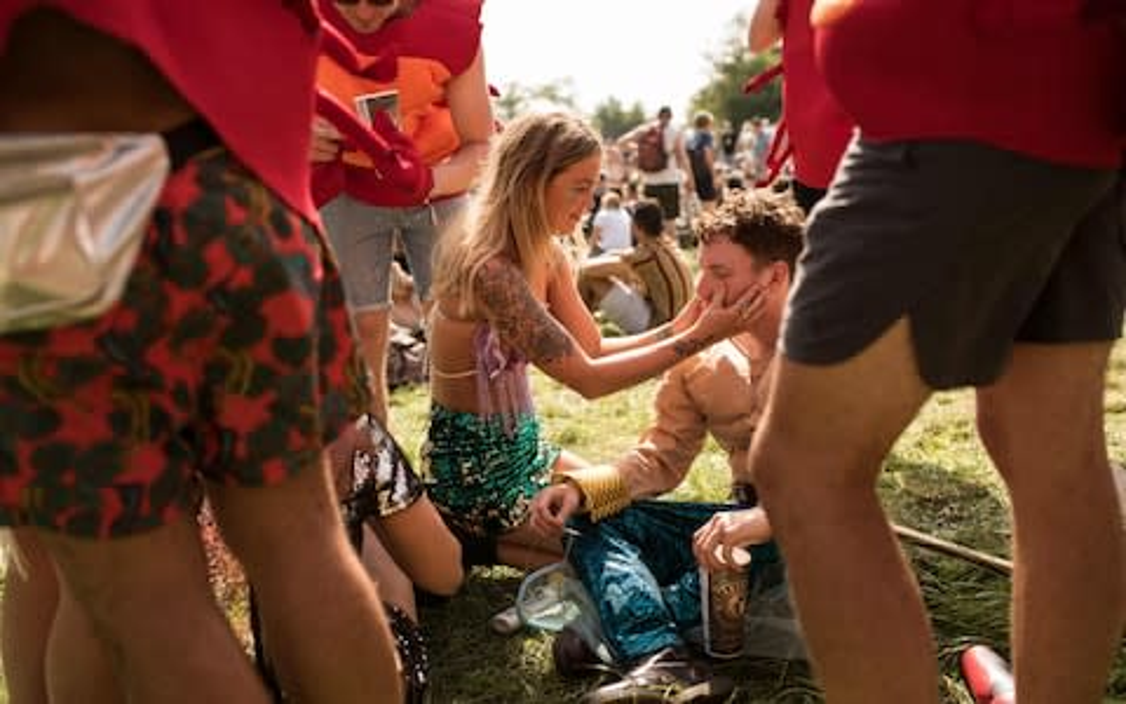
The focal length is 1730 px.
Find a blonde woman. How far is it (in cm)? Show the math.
Location: (536, 329)
Opposite edges: (493, 559), (564, 118)
Size in pixels = √((564 - 493)² + (559 - 118)²) = 447 px
Real size ≈ 94.6 cm
Depth = focal length · real size / size in pixels = 1730 · 94.6 / 447 = 366.1 cm
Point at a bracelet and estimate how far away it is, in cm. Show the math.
Location: (599, 489)
Opposite edges: (561, 472), (627, 505)
Size in pixels = √((627 - 561)² + (505 - 472)²) = 74 px
Real size ≈ 14.8 cm
Depth = focal length · real size / size in pixels = 1730 · 14.8 / 74 = 346.0 cm
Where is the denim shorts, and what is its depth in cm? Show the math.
Location: (376, 245)
Opposite edges: (341, 264), (467, 200)
Size in pixels = √((467 - 341)² + (264 - 200)²) = 141 px
Real size ≈ 32.2 cm
Depth = focal length · real size / size in pixels = 1730 · 32.2 / 141 = 395.1 cm
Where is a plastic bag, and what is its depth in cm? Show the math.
Location: (561, 606)
Opposite edges: (526, 578), (613, 655)
Size in pixels = √((613 - 526)² + (655 - 578)²) = 116 px
Real size ≈ 23.2 cm
Depth = focal length · real size / size in pixels = 1730 · 23.2 / 116 = 346.0 cm
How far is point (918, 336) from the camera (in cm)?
242.7
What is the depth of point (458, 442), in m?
3.688
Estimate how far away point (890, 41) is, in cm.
239.8
